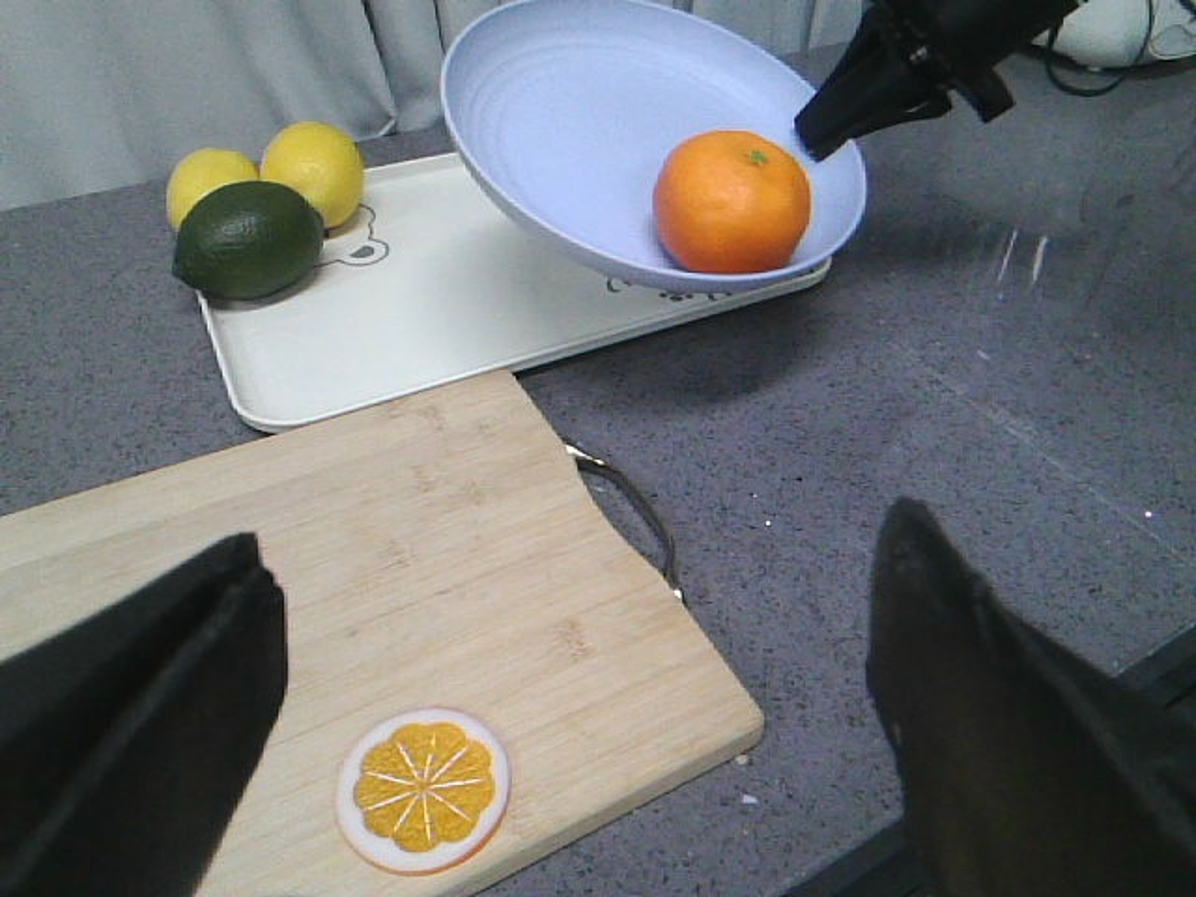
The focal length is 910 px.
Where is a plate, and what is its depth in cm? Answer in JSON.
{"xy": [561, 131], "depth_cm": 49.5}
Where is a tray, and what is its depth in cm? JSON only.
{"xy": [432, 298], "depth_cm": 57.4}
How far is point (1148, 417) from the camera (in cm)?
48.9
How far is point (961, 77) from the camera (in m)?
0.472
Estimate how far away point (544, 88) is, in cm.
50.5
